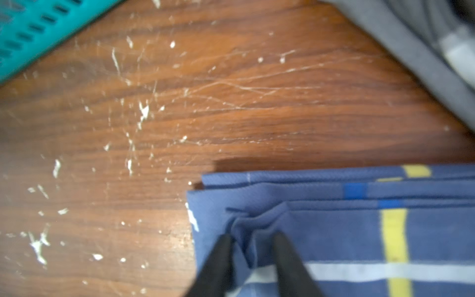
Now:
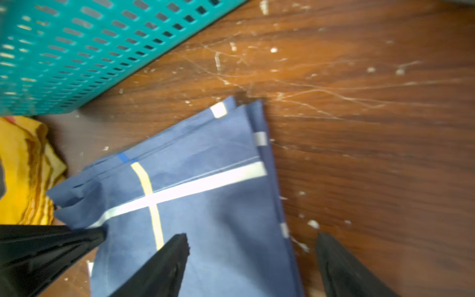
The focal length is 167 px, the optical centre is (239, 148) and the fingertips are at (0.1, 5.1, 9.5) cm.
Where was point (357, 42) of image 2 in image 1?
[246, 34]
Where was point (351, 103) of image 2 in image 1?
[249, 92]
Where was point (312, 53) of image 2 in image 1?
[209, 47]
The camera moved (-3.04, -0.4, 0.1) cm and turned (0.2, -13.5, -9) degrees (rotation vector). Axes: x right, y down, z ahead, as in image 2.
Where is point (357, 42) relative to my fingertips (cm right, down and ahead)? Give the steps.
Match in image 1: (246, 34)
Lens distortion: small
Corrected for the turn = (246, 34) rotated by (-0.2, 13.5, 9) degrees = (305, 35)
Disparity in x = 305 - 357 = -52 px
Pixels from centre = 305 - 239 = 66 px
Depth = (focal length × move right - pixels from centre × move ahead) / disparity = (167 × (-3.04) - 66 × 0.1) / (-52) = (-507.68 - 6.6) / (-52) = -514.28 / (-52) = 9.9 cm
Right of the camera ≈ 7.0 cm
Down from the camera ≈ -5.9 cm
Offset = (right, down, depth) - fingertips = (7.0, -5.9, 9.9) - (0.1, 5.1, 9.5) = (6.9, -11.0, 0.4) cm
Is that point where the fingertips would close? no
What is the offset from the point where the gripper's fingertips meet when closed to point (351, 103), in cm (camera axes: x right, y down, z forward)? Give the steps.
Match in image 1: (249, 92)
Lens distortion: small
Corrected for the turn = (249, 92) rotated by (-0.2, 13.5, 9) degrees = (299, 95)
Disparity in x = 299 - 351 = -52 px
Pixels from centre = 299 - 239 = 60 px
Depth = (focal length × move right - pixels from centre × move ahead) / disparity = (167 × (-3.04) - 60 × 0.1) / (-52) = (-507.68 - 6) / (-52) = -513.68 / (-52) = 9.9 cm
Right of the camera ≈ 6.6 cm
Down from the camera ≈ -2.5 cm
Offset = (right, down, depth) - fingertips = (6.6, -2.5, 9.9) - (0.1, 5.1, 9.5) = (6.5, -7.6, 0.4) cm
Is that point where the fingertips would close? no
